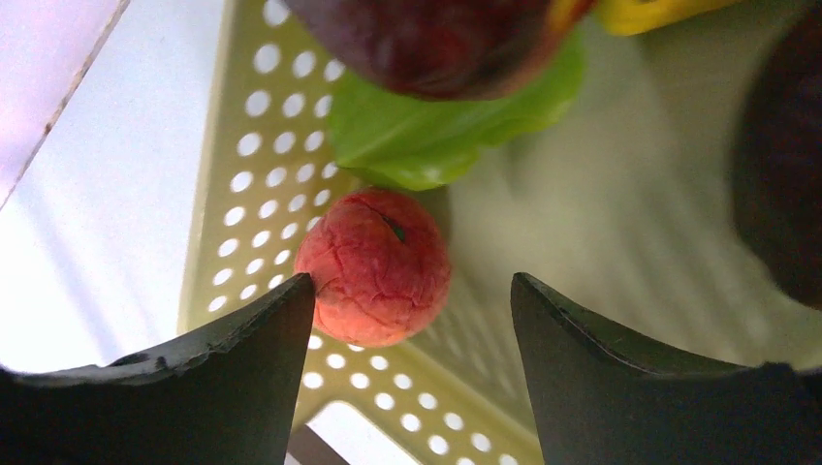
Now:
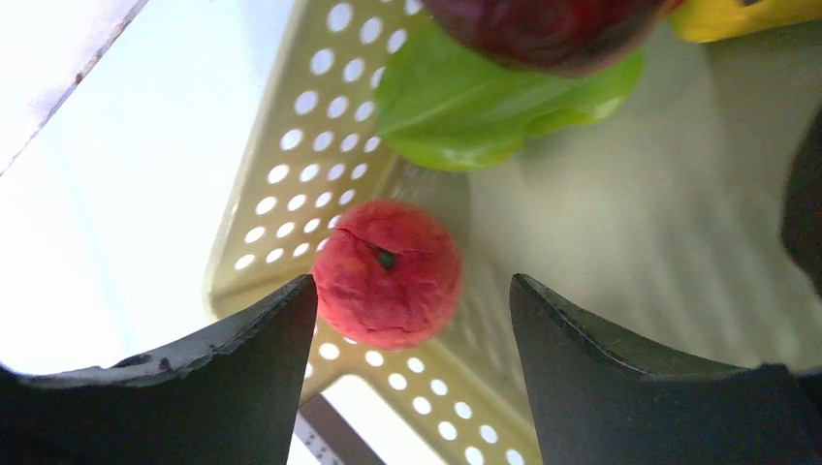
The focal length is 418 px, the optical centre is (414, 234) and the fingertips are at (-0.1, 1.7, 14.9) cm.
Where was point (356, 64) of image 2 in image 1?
[295, 98]
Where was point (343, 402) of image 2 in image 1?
[328, 432]
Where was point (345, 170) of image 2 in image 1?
[307, 198]
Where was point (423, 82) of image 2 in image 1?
[370, 107]
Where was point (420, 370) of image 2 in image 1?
[407, 386]
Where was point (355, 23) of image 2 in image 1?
[285, 61]
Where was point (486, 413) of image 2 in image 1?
[477, 420]
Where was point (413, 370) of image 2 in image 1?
[400, 387]
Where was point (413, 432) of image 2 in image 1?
[403, 451]
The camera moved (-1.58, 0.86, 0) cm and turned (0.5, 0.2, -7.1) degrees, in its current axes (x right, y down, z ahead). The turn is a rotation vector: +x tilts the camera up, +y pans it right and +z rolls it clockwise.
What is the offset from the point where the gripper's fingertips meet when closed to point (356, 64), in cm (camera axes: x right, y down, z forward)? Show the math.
In image 1: (295, 98)
Lens distortion: small
Corrected for the turn = (295, 98) rotated by (-0.5, -0.2, 7.1) degrees = (311, 88)
Shift in x = 311 - 356 = -45 px
Pixels from centre = 311 - 414 = -103 px
Depth = (focal length * move right - pixels from centre * move ahead) / shift = (418 * (-1.58) - (-103) * 0) / (-45) = (-660.44 - 0) / (-45) = -660.44 / (-45) = 14.7 cm
Right of the camera = (x - centre x) * depth / focal length = (356 - 414) * 14.7 / 418 = -2.0 cm
Down from the camera = (y - centre y) * depth / focal length = (64 - 234) * 14.7 / 418 = -6.0 cm
From the fingertips = (right, down, depth) - fingertips = (-2.0, -6.0, 14.7) - (-0.1, 1.7, 14.9) = (-1.9, -7.7, -0.2) cm
Would closing now pinch that exact spot? no
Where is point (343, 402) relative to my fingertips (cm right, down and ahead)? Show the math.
In image 1: (328, 432)
Lens distortion: small
Corrected for the turn = (328, 432) rotated by (-0.5, -0.2, 7.1) degrees = (302, 424)
Shift in x = 302 - 343 = -41 px
Pixels from centre = 302 - 414 = -112 px
Depth = (focal length * move right - pixels from centre * move ahead) / shift = (418 * (-1.58) - (-112) * 0) / (-41) = (-660.44 - 0) / (-41) = -660.44 / (-41) = 16.1 cm
Right of the camera = (x - centre x) * depth / focal length = (343 - 414) * 16.1 / 418 = -2.7 cm
Down from the camera = (y - centre y) * depth / focal length = (402 - 234) * 16.1 / 418 = 6.5 cm
From the fingertips = (right, down, depth) - fingertips = (-2.7, 6.5, 16.1) - (-0.1, 1.7, 14.9) = (-2.6, 4.8, 1.2) cm
Would closing now pinch that exact spot? no
